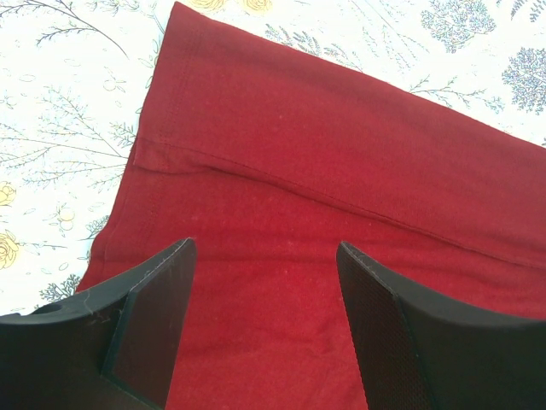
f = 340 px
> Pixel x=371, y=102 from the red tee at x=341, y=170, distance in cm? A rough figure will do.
6 centimetres.
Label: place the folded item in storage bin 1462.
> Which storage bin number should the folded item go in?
The folded item should go in storage bin 1462.
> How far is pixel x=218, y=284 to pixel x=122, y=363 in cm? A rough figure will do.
17 centimetres.
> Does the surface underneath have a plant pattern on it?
Yes, it is decorated with drawings of plants and flowers.
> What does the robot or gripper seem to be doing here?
It seems to be handling or folding a piece of cloth on a table.
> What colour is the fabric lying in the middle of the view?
Red.
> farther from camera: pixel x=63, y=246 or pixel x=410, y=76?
Pixel x=410, y=76.
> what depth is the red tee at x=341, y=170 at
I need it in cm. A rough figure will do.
26 centimetres.
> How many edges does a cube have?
A cube has twelve edges.
